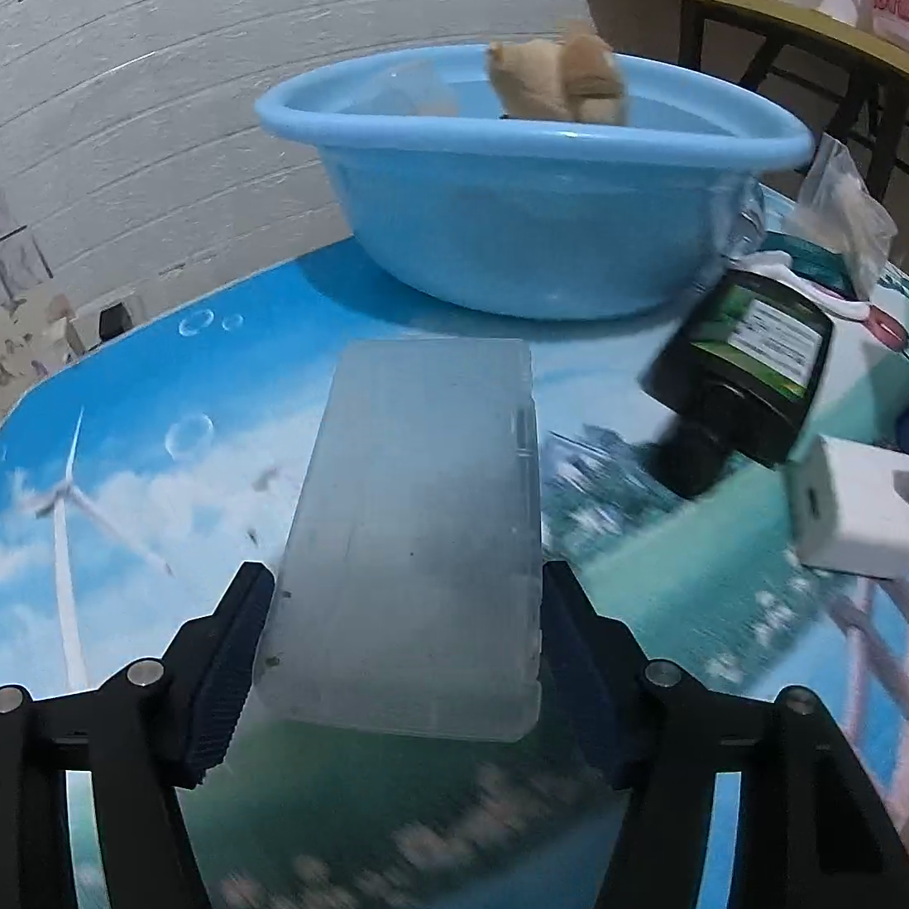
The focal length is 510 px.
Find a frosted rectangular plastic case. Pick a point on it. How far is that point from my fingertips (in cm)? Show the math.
Where the fingertips would meet: at (399, 573), depth ~ 13.1 cm
Frosted rectangular plastic case: at (404, 620), depth ~ 10.1 cm
Forward = object depth - fingertip depth = 10.1 - 13.1 = -3.0 cm
Right of the fingertips ~ 0.1 cm
Down from the fingertips ~ 0.3 cm
Distance = sqrt(forward**2 + right**2 + down**2) = sqrt((-3.0)**2 + 0.1**2 + 0.3**2) = 3.0 cm
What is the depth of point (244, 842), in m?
0.092
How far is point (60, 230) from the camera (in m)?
0.534
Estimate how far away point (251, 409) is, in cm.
19.1
